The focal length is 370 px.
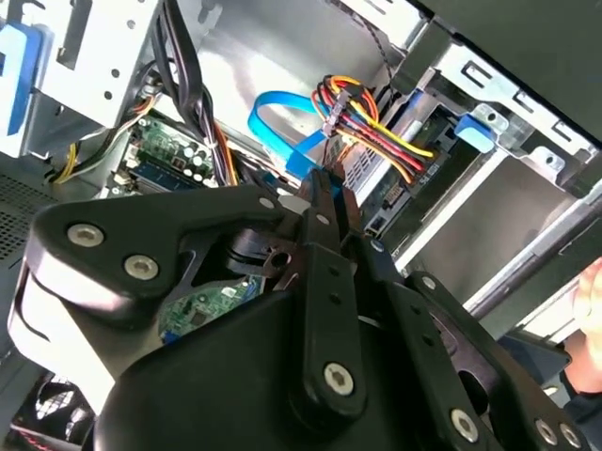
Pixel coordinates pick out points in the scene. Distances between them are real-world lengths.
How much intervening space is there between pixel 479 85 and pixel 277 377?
130 mm

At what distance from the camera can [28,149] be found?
0.17 meters

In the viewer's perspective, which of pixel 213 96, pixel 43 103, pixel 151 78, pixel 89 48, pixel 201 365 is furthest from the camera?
pixel 213 96

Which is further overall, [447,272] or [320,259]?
[447,272]

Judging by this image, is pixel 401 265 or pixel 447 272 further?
pixel 447 272

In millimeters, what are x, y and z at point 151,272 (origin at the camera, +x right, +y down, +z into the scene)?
(-29, 10, 72)

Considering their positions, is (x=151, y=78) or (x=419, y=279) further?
(x=151, y=78)

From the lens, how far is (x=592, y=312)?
38.5 cm

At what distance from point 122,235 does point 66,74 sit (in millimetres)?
112

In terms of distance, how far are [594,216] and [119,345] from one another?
19.1cm

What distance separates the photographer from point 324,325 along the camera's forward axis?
0.08 m

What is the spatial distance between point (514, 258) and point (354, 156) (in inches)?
4.22

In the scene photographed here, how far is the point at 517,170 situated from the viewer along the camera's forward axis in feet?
0.78

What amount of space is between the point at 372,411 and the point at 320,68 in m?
0.28

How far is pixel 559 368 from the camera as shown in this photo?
1.452ft

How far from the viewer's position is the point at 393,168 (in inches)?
7.22

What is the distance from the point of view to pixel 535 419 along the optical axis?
3.27 inches

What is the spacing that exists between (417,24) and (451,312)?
0.10 metres

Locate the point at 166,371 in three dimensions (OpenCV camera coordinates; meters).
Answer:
(-0.022, 0.024, 0.060)

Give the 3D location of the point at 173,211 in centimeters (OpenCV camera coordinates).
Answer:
(-3.1, -0.3, 9.1)

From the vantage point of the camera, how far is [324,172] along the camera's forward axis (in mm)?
161

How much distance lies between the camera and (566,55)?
131 millimetres

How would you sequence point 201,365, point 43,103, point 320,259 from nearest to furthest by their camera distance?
point 201,365, point 320,259, point 43,103
